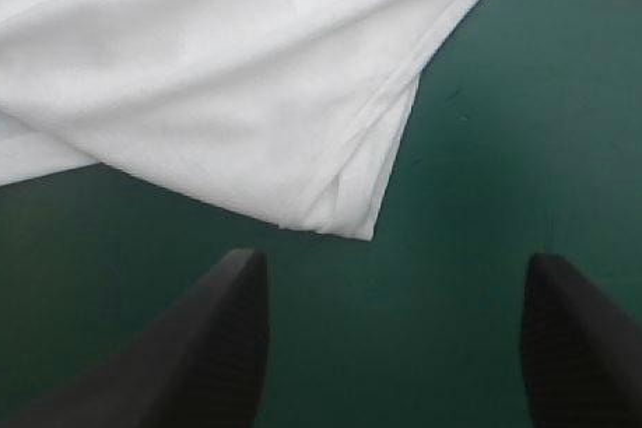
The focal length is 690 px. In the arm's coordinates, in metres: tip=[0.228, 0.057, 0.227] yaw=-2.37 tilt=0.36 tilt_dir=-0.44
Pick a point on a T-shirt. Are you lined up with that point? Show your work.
T-shirt: pixel (223, 55)
Spot straight below the gripper: (439, 195)
Offset right in the image ~ -0.080 m
Offset up in the image ~ 0.051 m
Image right, in the arm's axes = (cos(yaw), sin(yaw)) = (cos(-2.37), sin(-2.37)) = (-0.717, -0.697)
Image up, in the arm's axes = (-sin(yaw), cos(yaw)) = (0.697, -0.717)
Move = offset right * image right + offset up * image up = -0.080 * (-0.717, -0.697) + 0.051 * (0.697, -0.717) = (0.093, 0.019) m
Goal = tip + move = (0.228, 0.057) + (0.093, 0.019) = (0.321, 0.076) m
Distance to move = sqrt(0.093**2 + 0.019**2) = 0.095 m
Lined up (within 0.02 m)? 0.095 >= 0.02, so no
